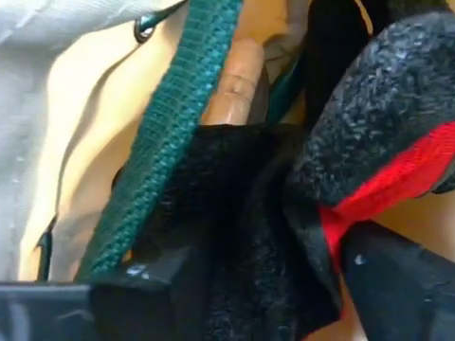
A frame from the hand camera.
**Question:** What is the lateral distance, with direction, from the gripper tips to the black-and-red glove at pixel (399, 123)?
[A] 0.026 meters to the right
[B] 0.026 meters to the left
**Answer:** A

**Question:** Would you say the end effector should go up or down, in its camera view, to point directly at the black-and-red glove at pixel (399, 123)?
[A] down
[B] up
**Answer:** B

